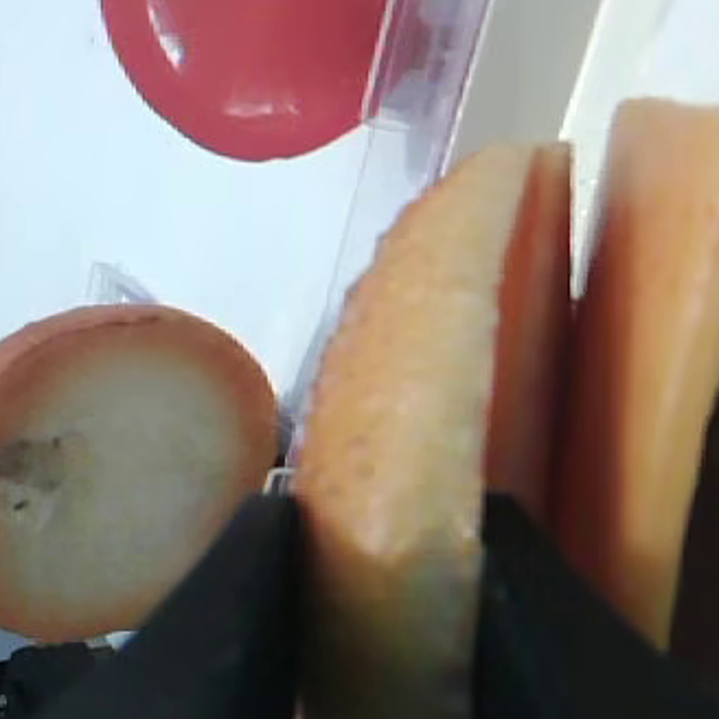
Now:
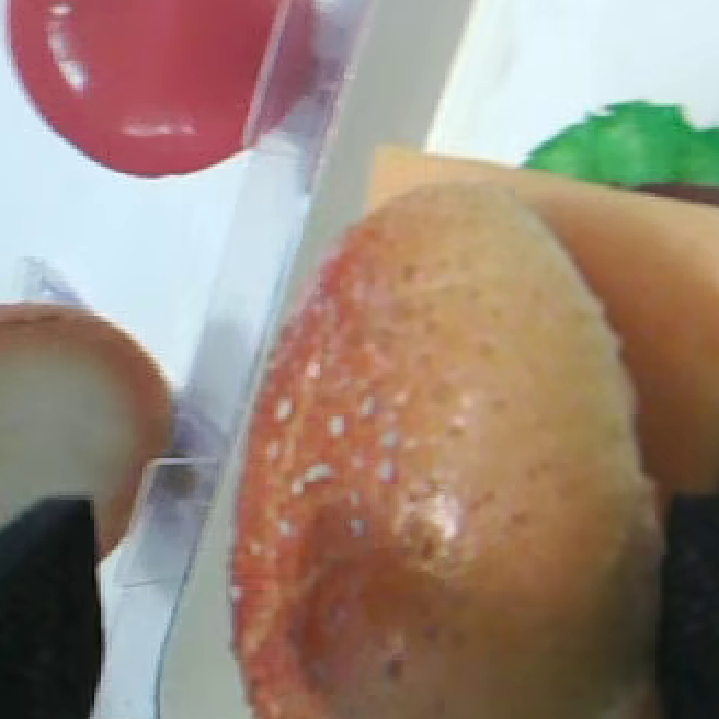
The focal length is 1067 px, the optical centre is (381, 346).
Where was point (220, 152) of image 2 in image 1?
[329, 131]
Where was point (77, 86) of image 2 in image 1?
[176, 62]
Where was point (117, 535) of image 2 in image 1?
hidden
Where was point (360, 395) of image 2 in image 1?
moved
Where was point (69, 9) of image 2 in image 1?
out of view
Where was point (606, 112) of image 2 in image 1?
out of view
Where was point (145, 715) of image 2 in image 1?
out of view
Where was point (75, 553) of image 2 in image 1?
on the gripper
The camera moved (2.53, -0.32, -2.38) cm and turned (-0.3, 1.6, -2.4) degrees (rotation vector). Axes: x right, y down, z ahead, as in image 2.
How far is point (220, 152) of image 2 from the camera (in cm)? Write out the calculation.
Match in image 1: (329, 131)
Lens distortion: small
Corrected for the turn = (329, 131) rotated by (0.3, -1.6, 2.4) degrees = (308, 122)
Parallax in x = 308 - 220 = 88 px
Pixels from centre = 308 - 381 = -73 px
Depth = (focal length · move right - pixels from centre · move ahead) / parallax = (1067 · 2.53 - (-73) · (-2.38)) / 88 = (2699.51 - 173.74) / 88 = 2525.77 / 88 = 28.7 cm
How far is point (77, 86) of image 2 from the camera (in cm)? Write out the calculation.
Match in image 1: (176, 62)
Lens distortion: small
Corrected for the turn = (176, 62) rotated by (0.3, -1.6, 2.4) degrees = (157, 45)
Parallax in x = 157 - 77 = 80 px
Pixels from centre = 157 - 381 = -224 px
Depth = (focal length · move right - pixels from centre · move ahead) / parallax = (1067 · 2.53 - (-224) · (-2.38)) / 80 = (2699.51 - 533.12) / 80 = 2166.39 / 80 = 27.1 cm
